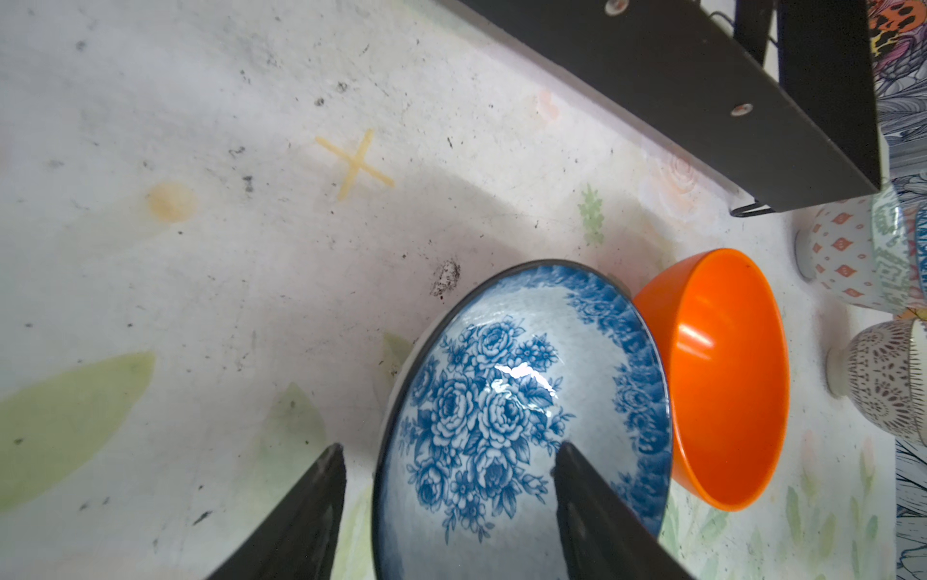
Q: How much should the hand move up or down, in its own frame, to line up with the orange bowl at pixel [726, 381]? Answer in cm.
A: 4.7 down
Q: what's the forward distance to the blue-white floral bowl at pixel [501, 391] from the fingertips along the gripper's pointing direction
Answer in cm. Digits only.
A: 4.6
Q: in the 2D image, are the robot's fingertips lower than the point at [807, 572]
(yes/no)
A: No.
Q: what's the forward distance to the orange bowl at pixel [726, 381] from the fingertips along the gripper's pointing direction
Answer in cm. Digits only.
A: 8.2
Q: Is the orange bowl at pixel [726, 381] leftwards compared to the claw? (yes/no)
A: No.
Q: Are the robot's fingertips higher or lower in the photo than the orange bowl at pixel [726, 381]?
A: Lower.
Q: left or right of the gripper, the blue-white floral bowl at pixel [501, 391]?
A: right
